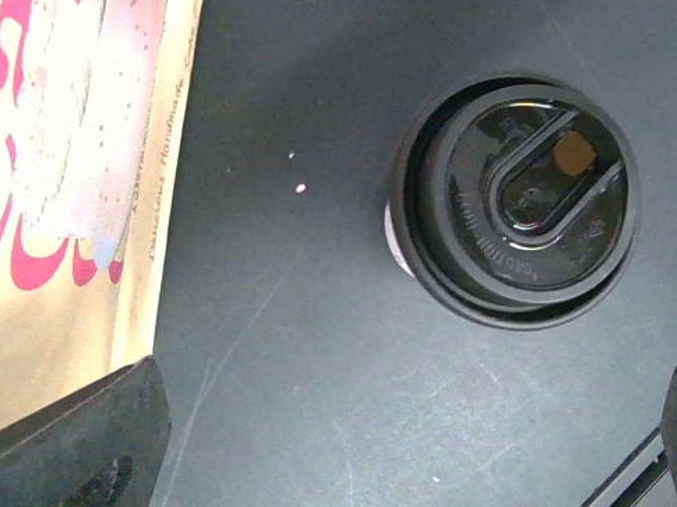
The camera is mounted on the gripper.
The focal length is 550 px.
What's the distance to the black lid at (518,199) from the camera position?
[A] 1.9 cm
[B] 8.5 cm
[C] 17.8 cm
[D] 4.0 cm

C

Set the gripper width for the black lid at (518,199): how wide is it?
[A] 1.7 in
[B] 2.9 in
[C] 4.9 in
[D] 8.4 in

B

